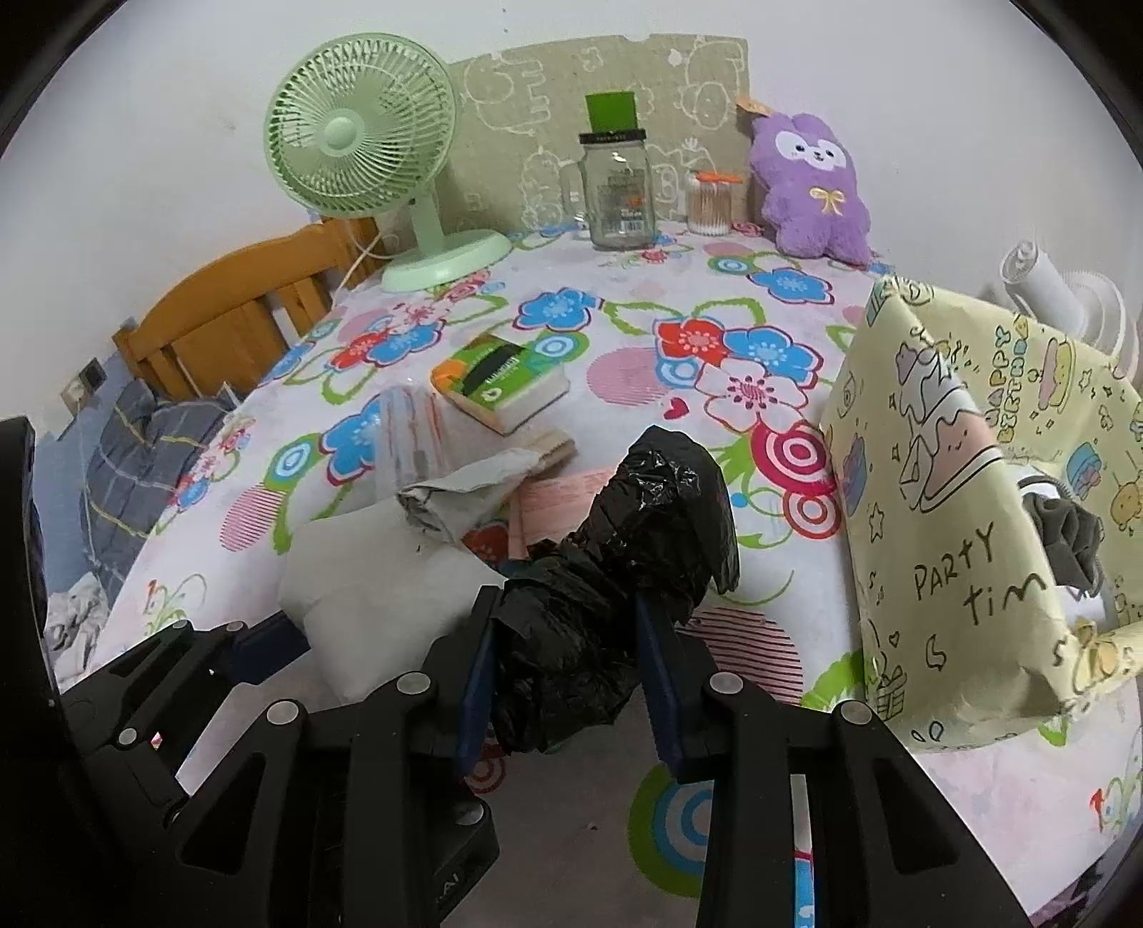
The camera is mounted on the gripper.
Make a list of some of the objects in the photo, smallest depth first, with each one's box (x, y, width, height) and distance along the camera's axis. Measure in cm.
- white plastic bag: [279, 497, 225, 206]; 13.5 cm
- pink paper: [509, 468, 105, 80]; 19.4 cm
- purple plush toy: [749, 113, 123, 153]; 34.6 cm
- glass jar: [560, 129, 97, 121]; 38.0 cm
- cotton swab container: [687, 172, 55, 64]; 42.9 cm

